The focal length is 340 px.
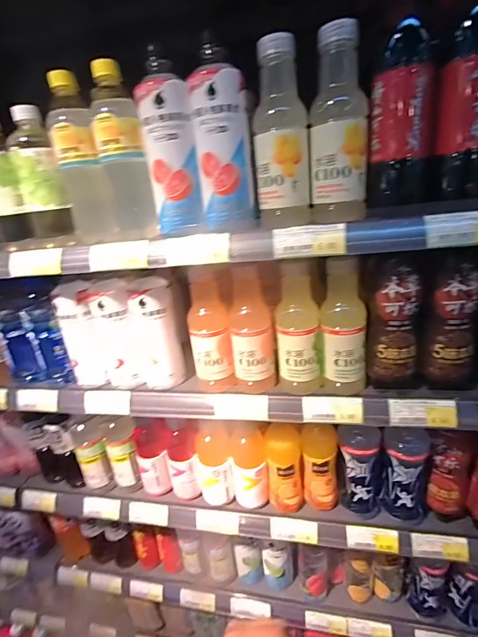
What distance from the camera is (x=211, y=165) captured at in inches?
15.91

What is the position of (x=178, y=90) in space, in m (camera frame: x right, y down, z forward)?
(-0.070, -0.265, 0.388)

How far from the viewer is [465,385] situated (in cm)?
45.8

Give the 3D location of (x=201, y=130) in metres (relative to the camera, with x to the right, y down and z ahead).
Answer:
(-0.045, -0.221, 0.395)

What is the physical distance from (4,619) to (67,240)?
4.329 ft

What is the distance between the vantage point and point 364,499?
0.594 meters

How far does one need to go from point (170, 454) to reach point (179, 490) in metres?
0.089

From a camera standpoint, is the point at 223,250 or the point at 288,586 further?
the point at 288,586

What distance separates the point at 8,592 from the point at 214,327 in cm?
116.5

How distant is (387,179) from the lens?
38.8cm

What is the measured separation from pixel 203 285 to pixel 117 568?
0.799 meters

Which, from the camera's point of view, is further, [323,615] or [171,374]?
[323,615]

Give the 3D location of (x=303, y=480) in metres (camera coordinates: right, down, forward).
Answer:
(0.123, 0.309, 0.638)

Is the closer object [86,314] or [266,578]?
[86,314]

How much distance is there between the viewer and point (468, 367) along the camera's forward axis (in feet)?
1.486

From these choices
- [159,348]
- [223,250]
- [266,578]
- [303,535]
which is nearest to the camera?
[223,250]

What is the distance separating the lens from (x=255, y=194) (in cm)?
43.7

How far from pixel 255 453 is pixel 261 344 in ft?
0.798

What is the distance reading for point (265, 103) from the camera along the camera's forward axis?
0.391 meters

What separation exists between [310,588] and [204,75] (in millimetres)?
927

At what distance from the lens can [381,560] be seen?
69.7cm

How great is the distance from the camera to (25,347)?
0.613m

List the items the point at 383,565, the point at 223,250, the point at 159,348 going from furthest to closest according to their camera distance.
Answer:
the point at 383,565
the point at 159,348
the point at 223,250
